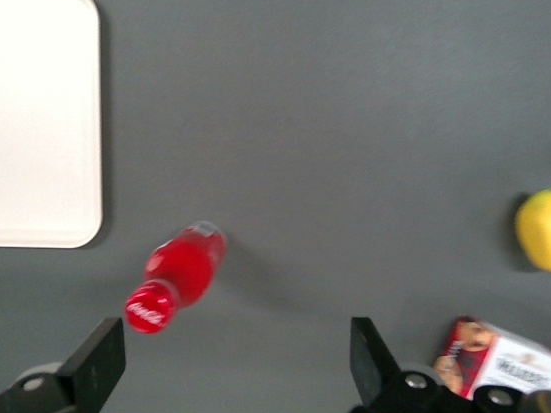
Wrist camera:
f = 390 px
1. For alignment with the bottle located at (180, 267), what lateral step should the arm take in cm?
I need to move sideways to line up with the bottle located at (180, 267), and the move is 4.8 cm to the left.
2. For alignment with the yellow lemon located at (545, 217), what lateral step should the arm take in cm?
I need to move sideways to line up with the yellow lemon located at (545, 217), and the move is 28.3 cm to the right.
3. For alignment with the tray located at (18, 174), what lateral step should the arm take in cm?
I need to move sideways to line up with the tray located at (18, 174), and the move is 24.7 cm to the left.
4. How far to go forward till I'm level with the yellow lemon located at (545, 217) in cm?
The axial distance from the jaws to the yellow lemon located at (545, 217) is 21.3 cm.
